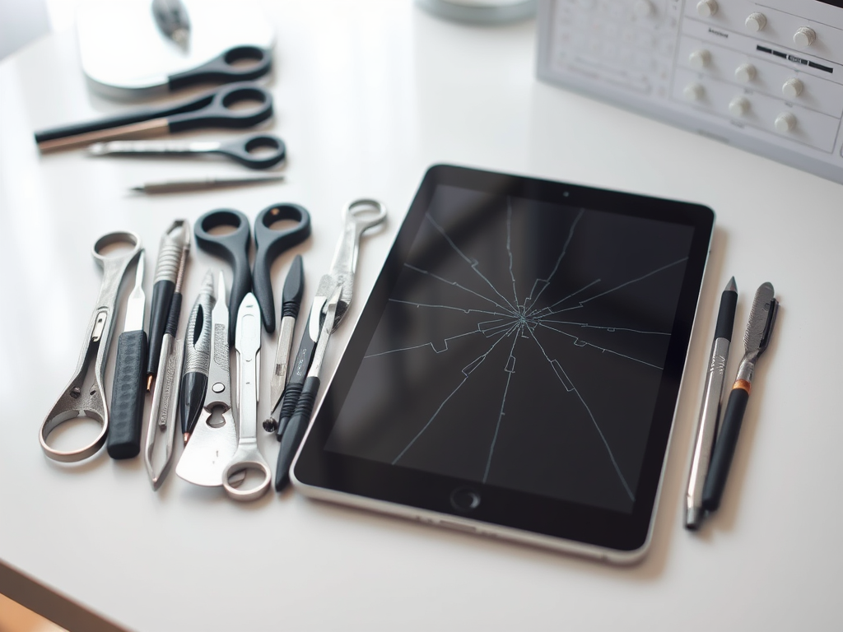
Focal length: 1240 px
(1) Can you tell how far the black-handled scissors at (168, 118) is from the camera, in cm?
Solution: Maybe 69.2 centimetres.
(2) Ranking the precision screwdriver at (130, 377) and the spot at pixel (45, 129) by distance from the camera, which comes out farther?
Solution: The spot at pixel (45, 129), by depth.
(3) Less than 90 centimetres between the lens and the black pen at (710, 406)?
Solution: Yep
